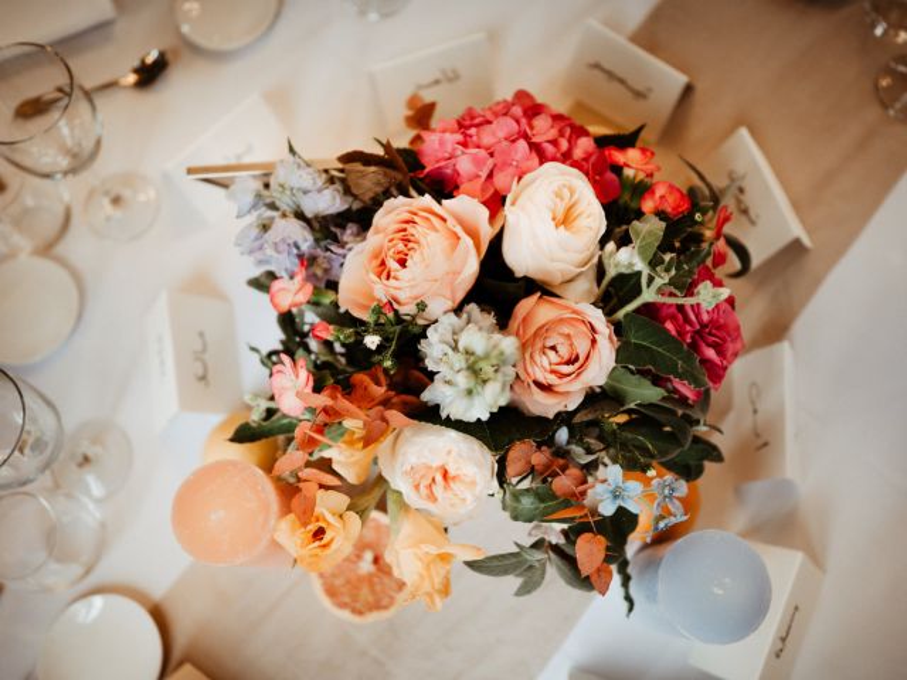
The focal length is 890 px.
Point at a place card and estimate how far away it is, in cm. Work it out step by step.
Position in the image: (754, 197)
Edges: (726, 140), (780, 248)
Apparent size = √((780 − 726)² + (248 − 140)²) = 121 px
Physical size ≈ 9.1 cm
Depth = focal length × physical size / apparent size = 890 × 9.1 / 121 = 66.9 cm
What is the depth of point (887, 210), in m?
0.698
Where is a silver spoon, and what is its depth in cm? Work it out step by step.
Position in the image: (124, 81)
Edges: (14, 112), (169, 63)
Apparent size = √((169 − 14)² + (112 − 63)²) = 163 px
Physical size ≈ 13.7 cm
Depth = focal length × physical size / apparent size = 890 × 13.7 / 163 = 74.8 cm
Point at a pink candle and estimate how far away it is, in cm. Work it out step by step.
Position in the image: (230, 514)
Edges: (176, 495), (289, 558)
Apparent size = √((289 − 176)² + (558 − 495)²) = 129 px
Physical size ≈ 7.9 cm
Depth = focal length × physical size / apparent size = 890 × 7.9 / 129 = 54.5 cm
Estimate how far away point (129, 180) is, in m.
0.750
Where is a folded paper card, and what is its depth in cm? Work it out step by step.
Position in the image: (761, 414)
Edges: (757, 479), (764, 347)
Apparent size = √((764 − 757)² + (479 − 347)²) = 132 px
Physical size ≈ 9.7 cm
Depth = focal length × physical size / apparent size = 890 × 9.7 / 132 = 65.4 cm
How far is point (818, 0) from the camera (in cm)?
75.2
